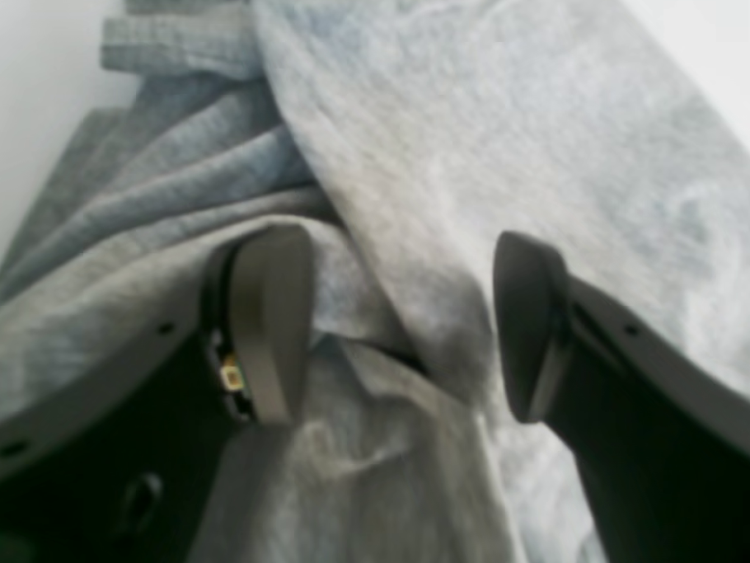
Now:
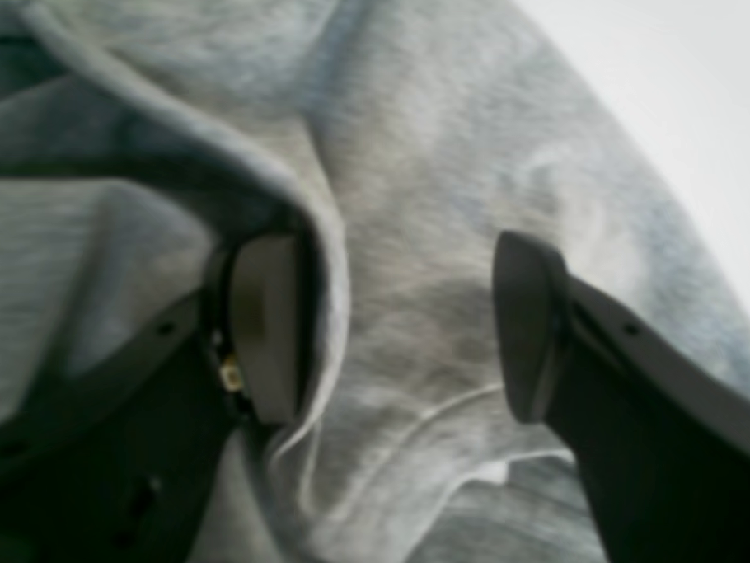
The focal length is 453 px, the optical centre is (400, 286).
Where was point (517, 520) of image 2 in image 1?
hidden
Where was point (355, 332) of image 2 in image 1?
hidden
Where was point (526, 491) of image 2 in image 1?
hidden
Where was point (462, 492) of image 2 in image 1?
hidden
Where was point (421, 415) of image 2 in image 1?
hidden
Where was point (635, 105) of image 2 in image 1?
out of view
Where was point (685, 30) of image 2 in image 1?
out of view
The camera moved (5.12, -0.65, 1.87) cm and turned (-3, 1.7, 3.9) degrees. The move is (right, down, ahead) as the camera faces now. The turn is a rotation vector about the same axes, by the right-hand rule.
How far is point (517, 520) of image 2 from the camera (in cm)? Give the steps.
Match in image 1: hidden, so can't triangulate
Depth by eye ≈ 11.5 cm
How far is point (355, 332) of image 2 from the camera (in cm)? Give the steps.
Match in image 1: hidden, so can't triangulate
Depth by eye ≈ 11.2 cm
